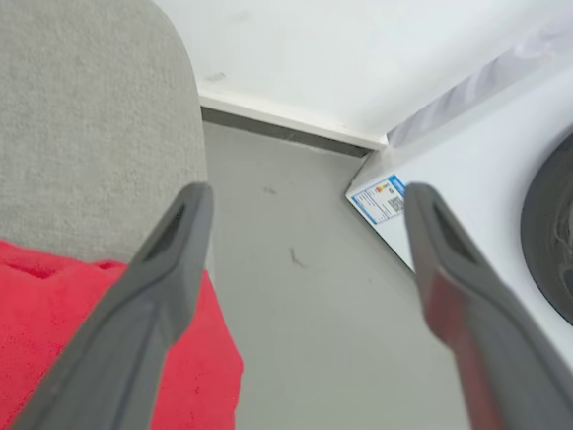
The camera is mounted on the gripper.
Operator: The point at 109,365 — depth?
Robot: 0.069m.
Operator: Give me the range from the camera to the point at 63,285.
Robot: 0.239m.
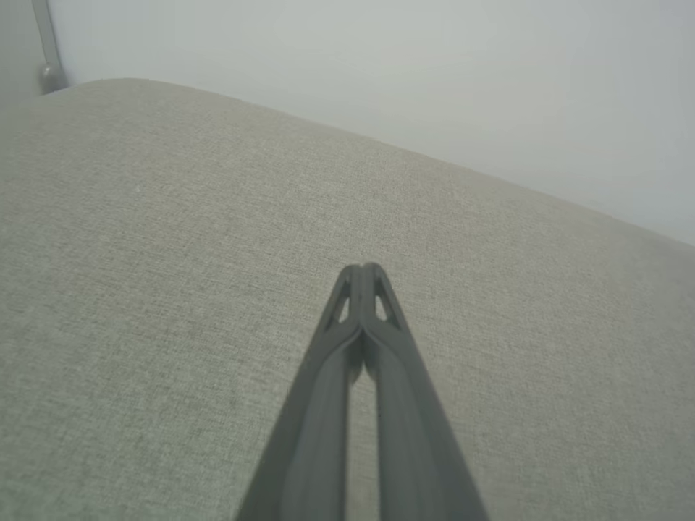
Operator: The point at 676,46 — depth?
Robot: 0.461m.
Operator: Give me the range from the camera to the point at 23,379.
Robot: 0.169m.
